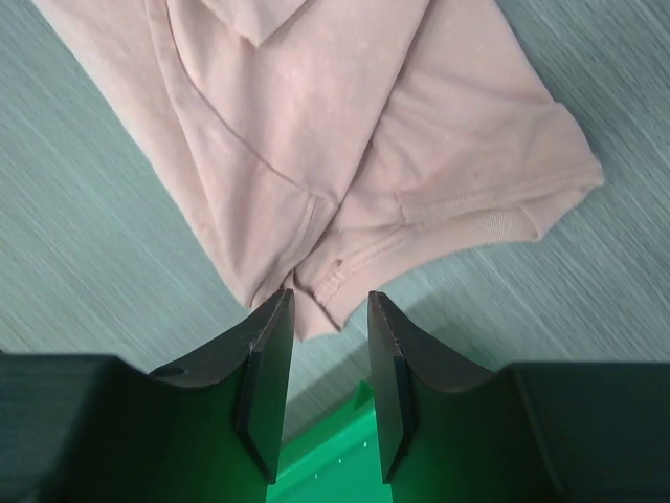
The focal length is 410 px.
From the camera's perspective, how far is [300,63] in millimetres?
219

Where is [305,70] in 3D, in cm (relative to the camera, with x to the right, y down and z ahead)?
(-1.7, -9.7, 22.1)

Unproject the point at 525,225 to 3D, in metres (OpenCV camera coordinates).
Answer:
(0.103, -0.014, 0.224)

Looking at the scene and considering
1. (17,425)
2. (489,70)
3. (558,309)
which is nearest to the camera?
(17,425)

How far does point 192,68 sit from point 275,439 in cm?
19.7

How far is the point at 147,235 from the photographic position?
0.953 feet

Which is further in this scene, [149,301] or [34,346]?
[34,346]

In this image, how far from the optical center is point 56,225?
1.012 feet

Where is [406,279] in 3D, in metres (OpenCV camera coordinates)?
(0.043, 0.017, 0.253)

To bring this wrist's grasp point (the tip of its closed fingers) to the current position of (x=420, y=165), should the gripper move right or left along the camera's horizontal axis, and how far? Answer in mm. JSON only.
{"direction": "right", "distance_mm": 49}

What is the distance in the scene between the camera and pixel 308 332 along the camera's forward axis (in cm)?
27.5

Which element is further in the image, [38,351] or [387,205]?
[38,351]

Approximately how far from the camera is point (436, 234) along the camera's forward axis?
23.6 centimetres

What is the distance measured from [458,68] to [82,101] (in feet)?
0.79

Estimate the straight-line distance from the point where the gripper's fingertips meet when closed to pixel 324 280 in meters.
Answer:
0.12

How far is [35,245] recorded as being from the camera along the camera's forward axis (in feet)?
1.05

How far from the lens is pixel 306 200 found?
23.5cm

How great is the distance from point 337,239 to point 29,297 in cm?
27.4

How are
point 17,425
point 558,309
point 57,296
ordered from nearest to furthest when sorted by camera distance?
point 17,425 < point 558,309 < point 57,296

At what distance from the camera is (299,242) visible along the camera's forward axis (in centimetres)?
24.1

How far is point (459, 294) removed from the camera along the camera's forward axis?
24.8 cm

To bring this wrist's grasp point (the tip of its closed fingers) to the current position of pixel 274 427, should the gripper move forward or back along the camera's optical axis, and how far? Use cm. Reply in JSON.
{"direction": "back", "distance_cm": 4.4}

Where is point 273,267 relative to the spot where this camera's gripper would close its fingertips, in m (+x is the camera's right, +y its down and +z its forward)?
(-0.035, -0.008, 0.097)

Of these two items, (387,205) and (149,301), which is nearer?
(387,205)

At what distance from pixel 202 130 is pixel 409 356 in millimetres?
188

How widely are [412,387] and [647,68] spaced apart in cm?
21.3
